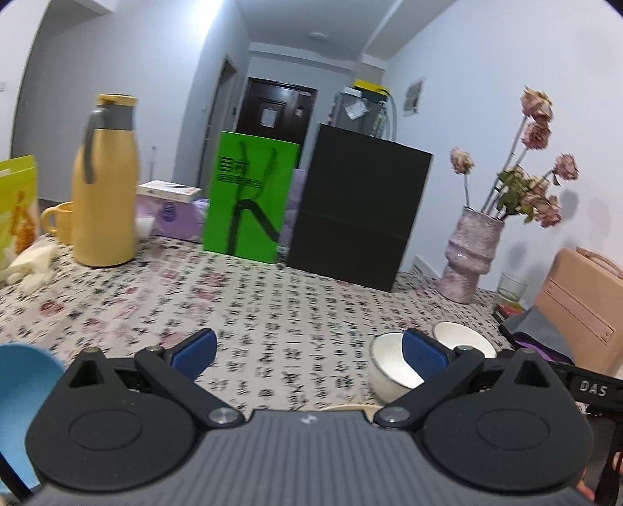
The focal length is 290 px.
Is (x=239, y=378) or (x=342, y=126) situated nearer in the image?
(x=239, y=378)

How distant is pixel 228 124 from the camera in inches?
162.12

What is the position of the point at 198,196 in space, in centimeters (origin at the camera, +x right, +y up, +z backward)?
(-27.8, 15.8, -68.1)

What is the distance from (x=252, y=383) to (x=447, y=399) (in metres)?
0.294

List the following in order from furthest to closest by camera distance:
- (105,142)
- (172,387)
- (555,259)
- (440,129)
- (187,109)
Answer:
1. (187,109)
2. (440,129)
3. (555,259)
4. (105,142)
5. (172,387)

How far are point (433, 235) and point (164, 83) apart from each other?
9.116ft

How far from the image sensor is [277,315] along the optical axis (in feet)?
1.550

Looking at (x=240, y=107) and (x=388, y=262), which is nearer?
(x=388, y=262)

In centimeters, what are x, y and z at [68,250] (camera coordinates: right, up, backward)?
(-51.9, 2.0, -46.5)

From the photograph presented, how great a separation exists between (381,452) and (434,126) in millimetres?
2133

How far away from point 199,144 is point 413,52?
8.678 feet

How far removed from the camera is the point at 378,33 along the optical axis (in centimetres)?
245.6

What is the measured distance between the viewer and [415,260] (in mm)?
1730

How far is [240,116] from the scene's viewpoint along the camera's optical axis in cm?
441.0

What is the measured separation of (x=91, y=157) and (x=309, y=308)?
0.465 metres

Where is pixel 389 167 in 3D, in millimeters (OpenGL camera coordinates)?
(171, 199, -590)

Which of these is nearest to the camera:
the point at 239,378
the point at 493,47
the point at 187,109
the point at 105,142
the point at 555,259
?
the point at 239,378

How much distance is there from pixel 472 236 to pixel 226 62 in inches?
151.11

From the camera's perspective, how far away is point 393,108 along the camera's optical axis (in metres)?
2.653

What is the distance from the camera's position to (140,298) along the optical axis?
40.4 cm

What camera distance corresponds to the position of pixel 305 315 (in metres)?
0.496

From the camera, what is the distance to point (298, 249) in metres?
0.664

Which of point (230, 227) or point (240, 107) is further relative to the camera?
point (240, 107)
